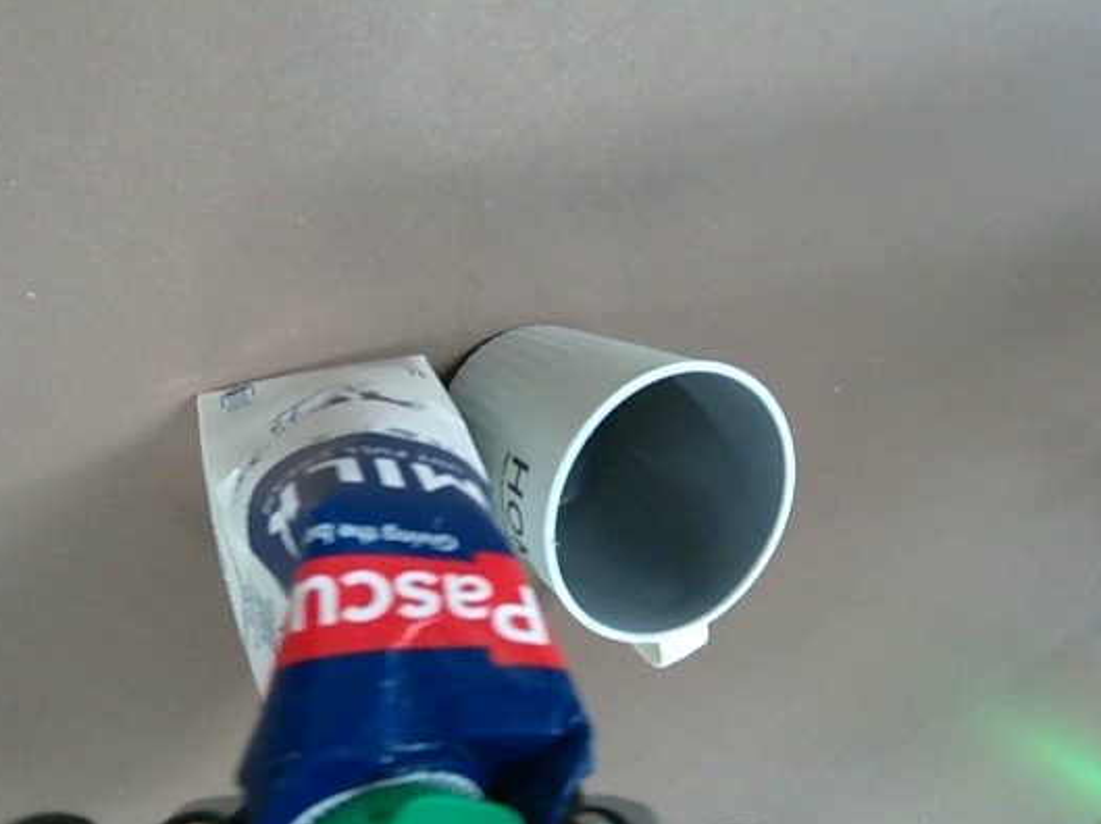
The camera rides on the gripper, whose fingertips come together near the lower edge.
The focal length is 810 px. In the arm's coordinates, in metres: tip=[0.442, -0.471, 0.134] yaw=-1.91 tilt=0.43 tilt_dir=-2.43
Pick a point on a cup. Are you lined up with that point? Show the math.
Cup: pixel (639, 462)
Where the gripper would land: (316, 556)
Error right in the image ≈ 0.111 m
Error up in the image ≈ 0.030 m
Image right, in the arm's axes = (cos(yaw), sin(yaw)) = (cos(-1.91), sin(-1.91)) = (-0.333, -0.943)
Image up, in the arm's axes = (-sin(yaw), cos(yaw)) = (0.943, -0.333)
Move = error right * image right + error up * image up = 0.111 * (-0.333, -0.943) + 0.030 * (0.943, -0.333) = (-0.009, -0.115) m
Goal = tip + move = (0.442, -0.471) + (-0.009, -0.115) = (0.433, -0.586) m
Distance to move = sqrt((-0.009)^2 + (-0.115)^2) = 0.115 m
Lined up (within 0.02 m)? 0.115 >= 0.02, so no
